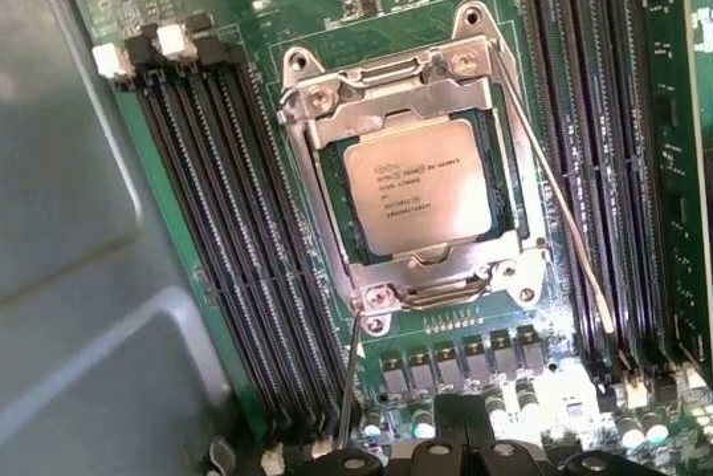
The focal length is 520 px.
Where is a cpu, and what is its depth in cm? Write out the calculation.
Location: (418, 187)
Opposite edges: (353, 200), (484, 172)
Size in the image = sqrt((484 - 353)**2 + (200 - 172)**2) = 134 px
True size ~ 4.4 cm
Distance = focal length * true size / size in the image = 520 * 4.4 / 134 = 17.1 cm
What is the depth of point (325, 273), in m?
0.19
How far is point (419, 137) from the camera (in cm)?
16.5
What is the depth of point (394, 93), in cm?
16.3
